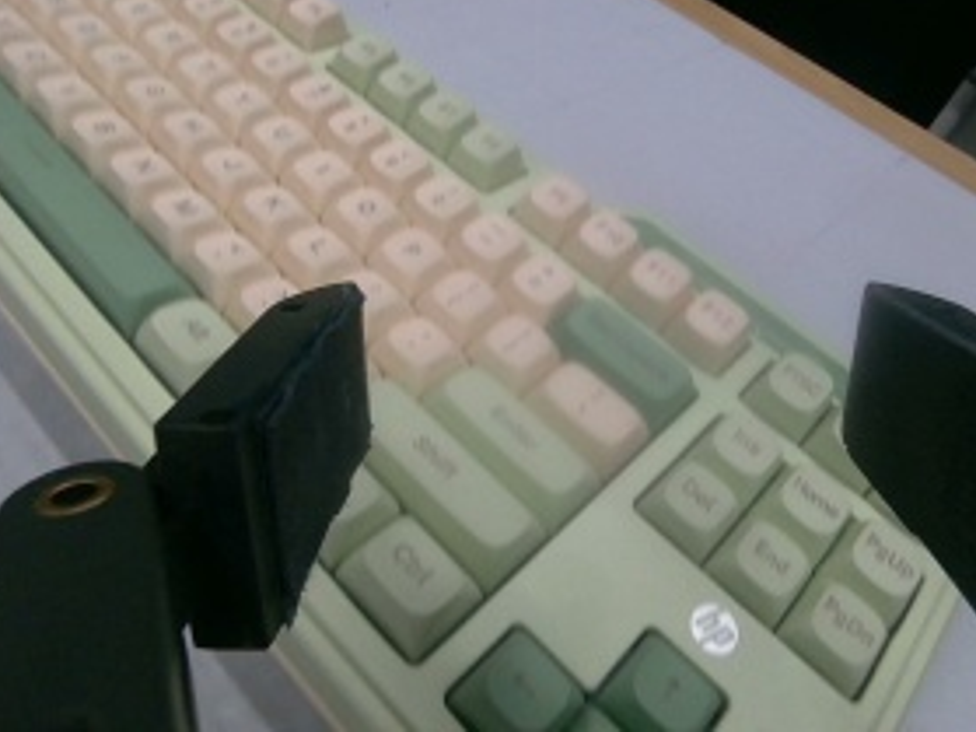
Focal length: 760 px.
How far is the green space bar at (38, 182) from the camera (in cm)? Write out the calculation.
Actual size ~ 1.7 cm
Opposite edges: (14, 205), (68, 155)
Size in pixels = sqrt((68 - 14)**2 + (205 - 155)**2) = 74 px
Depth = focal length * actual size / size in pixels = 760 * 1.7 / 74 = 17.5 cm
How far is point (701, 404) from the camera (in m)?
0.191
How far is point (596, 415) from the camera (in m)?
0.174
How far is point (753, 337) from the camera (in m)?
0.210
